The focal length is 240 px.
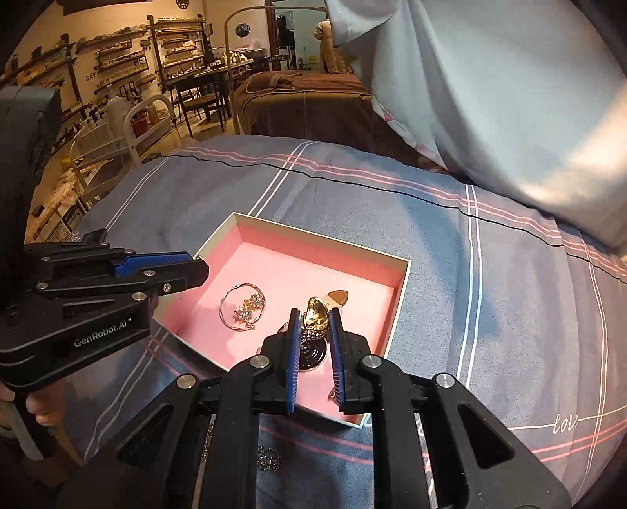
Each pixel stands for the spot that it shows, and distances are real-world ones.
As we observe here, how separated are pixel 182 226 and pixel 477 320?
40.9 cm

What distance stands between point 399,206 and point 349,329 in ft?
0.61

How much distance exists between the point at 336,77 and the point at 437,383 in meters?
1.39

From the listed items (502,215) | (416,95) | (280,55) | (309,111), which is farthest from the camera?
(280,55)

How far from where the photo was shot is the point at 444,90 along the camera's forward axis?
304 millimetres

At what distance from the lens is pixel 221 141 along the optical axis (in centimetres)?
47.5

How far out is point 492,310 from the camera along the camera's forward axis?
0.22 metres

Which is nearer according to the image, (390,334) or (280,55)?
(390,334)

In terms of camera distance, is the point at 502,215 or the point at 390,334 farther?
the point at 502,215

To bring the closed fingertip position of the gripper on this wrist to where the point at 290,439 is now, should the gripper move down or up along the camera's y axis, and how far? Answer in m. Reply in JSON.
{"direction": "down", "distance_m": 0.119}

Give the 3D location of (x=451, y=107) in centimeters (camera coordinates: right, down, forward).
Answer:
(24.6, -25.9, 32.0)

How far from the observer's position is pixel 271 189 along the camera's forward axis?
1.175ft

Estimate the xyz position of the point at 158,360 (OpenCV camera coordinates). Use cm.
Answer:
(-16.5, 11.4, 19.9)

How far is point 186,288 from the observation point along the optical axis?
0.428ft

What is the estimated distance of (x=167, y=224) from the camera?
1.070 feet

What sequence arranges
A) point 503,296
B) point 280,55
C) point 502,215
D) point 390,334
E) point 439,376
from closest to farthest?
point 439,376
point 390,334
point 503,296
point 502,215
point 280,55

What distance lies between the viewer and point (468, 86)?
262 millimetres

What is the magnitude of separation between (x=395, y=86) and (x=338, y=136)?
2.257 feet

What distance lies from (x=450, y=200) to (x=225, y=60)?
3.54 m

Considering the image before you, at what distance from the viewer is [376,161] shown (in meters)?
0.39

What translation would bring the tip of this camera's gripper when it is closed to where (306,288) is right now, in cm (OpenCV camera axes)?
(-0.8, 0.0, 12.1)

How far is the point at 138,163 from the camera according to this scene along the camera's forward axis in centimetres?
66.9

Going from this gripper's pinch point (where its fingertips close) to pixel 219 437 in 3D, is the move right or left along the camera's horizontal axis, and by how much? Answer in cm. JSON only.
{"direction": "left", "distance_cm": 2.4}

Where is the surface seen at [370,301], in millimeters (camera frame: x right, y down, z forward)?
(58, 49, 236)

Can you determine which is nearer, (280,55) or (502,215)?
(502,215)

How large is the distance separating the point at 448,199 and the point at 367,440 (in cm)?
33.1

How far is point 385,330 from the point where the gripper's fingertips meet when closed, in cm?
11.2
